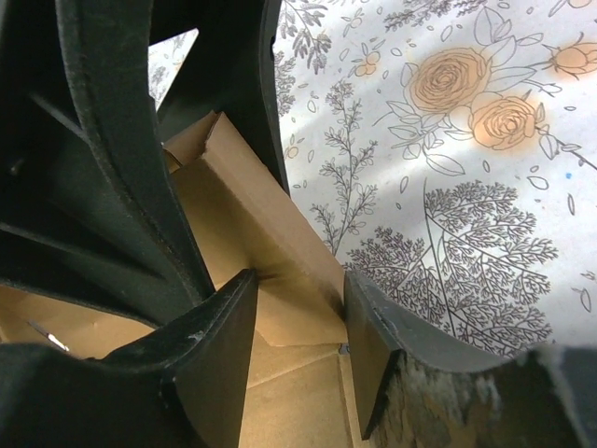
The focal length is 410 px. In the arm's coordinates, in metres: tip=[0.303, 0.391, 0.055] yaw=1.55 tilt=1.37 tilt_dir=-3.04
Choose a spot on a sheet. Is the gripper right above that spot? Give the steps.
Sheet: at (266, 224)
Spot straight below the gripper: (299, 278)
Gap right in the picture ≈ 0.001 m
Gap up in the picture ≈ 0.012 m
Picture right, in the arm's axes = (cos(yaw), sin(yaw)) = (cos(1.55), sin(1.55)) = (0.021, 1.000)
Picture up, in the arm's axes = (-sin(yaw), cos(yaw)) = (-1.000, 0.021)
Move = gap right * picture right + gap up * picture up = 0.001 * (0.021, 1.000) + 0.012 * (-1.000, 0.021) = (-0.012, 0.001) m
Target = tip + move = (0.303, 0.391) + (-0.012, 0.001) = (0.291, 0.392) m
Distance to move = sqrt((-0.012)^2 + 0.001^2) = 0.012 m
Lined up (within 0.02 m)? 0.012 < 0.02, so yes
